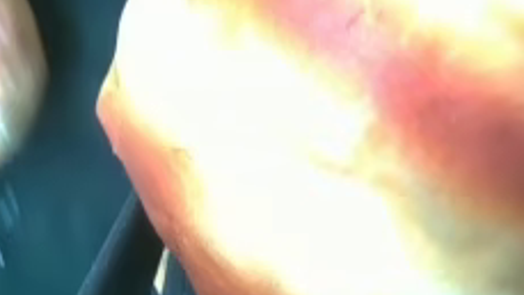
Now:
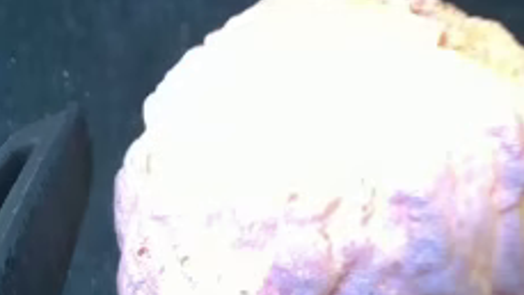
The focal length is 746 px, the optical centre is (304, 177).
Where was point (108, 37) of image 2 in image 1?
out of view
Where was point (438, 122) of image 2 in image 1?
out of view
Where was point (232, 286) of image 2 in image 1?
out of view
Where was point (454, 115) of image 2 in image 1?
out of view
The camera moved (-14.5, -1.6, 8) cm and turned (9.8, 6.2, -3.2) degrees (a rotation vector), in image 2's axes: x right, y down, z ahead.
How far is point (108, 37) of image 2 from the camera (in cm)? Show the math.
In image 1: out of view, so can't triangulate
Depth by eye ≈ 13.9 cm
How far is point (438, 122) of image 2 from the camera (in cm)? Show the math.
In image 1: out of view, so can't triangulate
Depth by eye ≈ 9.1 cm
